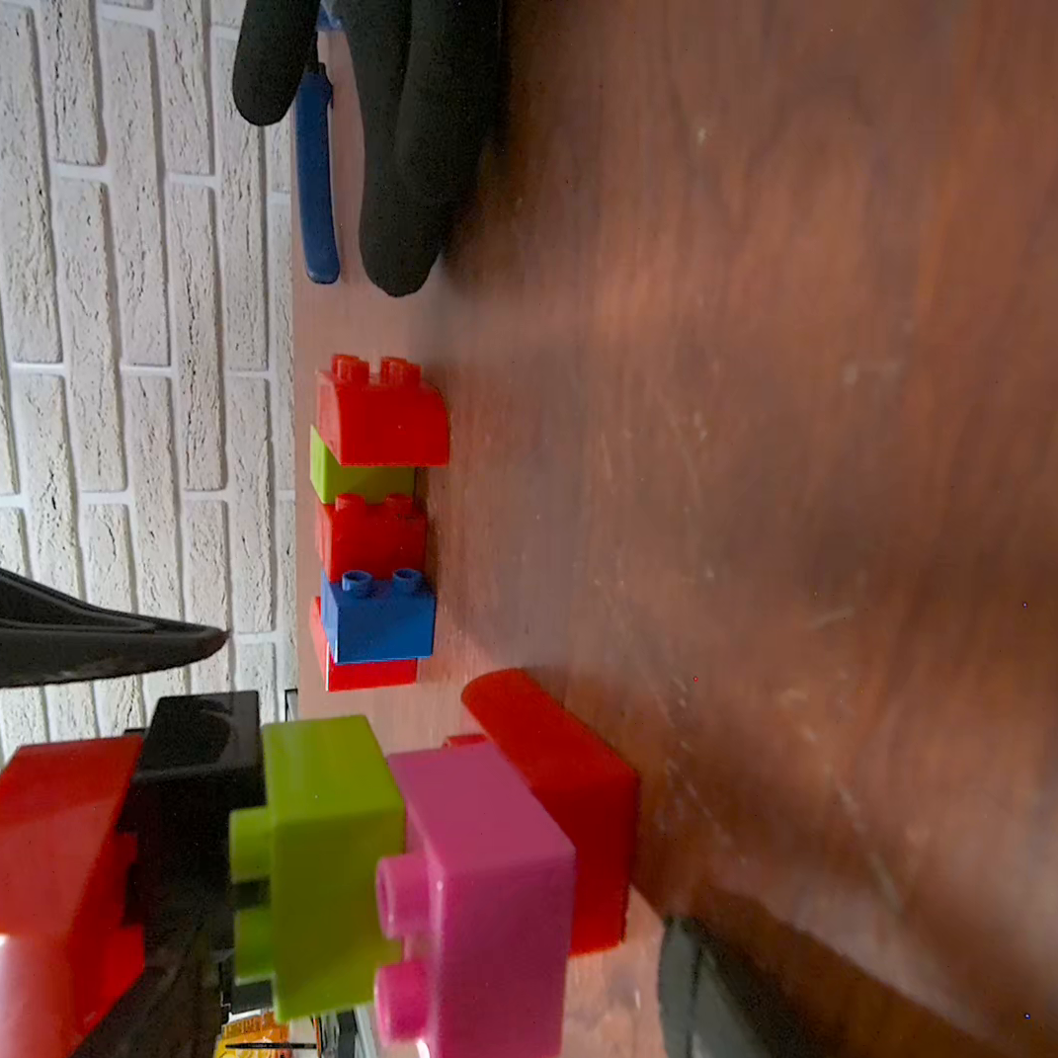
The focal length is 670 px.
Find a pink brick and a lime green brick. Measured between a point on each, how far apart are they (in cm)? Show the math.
Pink brick: at (480, 882), depth ≈ 8.3 cm
Lime green brick: at (315, 842), depth ≈ 9.2 cm
Gap in the image plane ≈ 2.2 cm
Depth gap = 9.2 - 8.3 = 0.9 cm
Distance = √(gap in the image plane² + depth gap²) = √(2.2² + 0.9²) = 2.4 cm
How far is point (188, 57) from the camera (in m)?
0.58
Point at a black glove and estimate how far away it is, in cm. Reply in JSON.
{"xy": [428, 51], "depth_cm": 13.4}
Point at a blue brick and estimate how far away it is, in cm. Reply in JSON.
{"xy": [374, 614], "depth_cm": 20.2}
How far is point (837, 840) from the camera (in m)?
0.07
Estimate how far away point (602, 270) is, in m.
0.11
